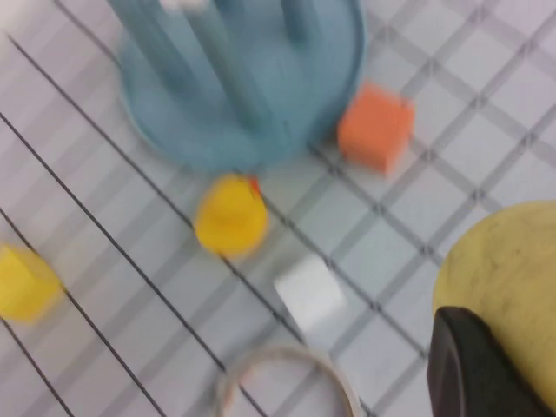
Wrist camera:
How much distance lies between pixel (20,86) and the white cube at (310,292), point to point (metres)? Number only.
0.307
Please determine how far apart the yellow duck at (230,217) and the small yellow cube at (27,281) are. Use metres. Number only.
0.143
Can you tell how far the small yellow cube at (27,281) is from the camera (metres)? Number only.
0.355
the white cube at (310,292) further than 0.2 m from cam
Yes.
Is the yellow duck at (230,217) farther from the camera than pixel (20,86), or is it the other way around?
pixel (20,86)
Which is at a greater distance from the camera, pixel (43,137) or pixel (177,363)?
pixel (43,137)
distance from camera to pixel (437,36) (metres)? Number only.
0.386
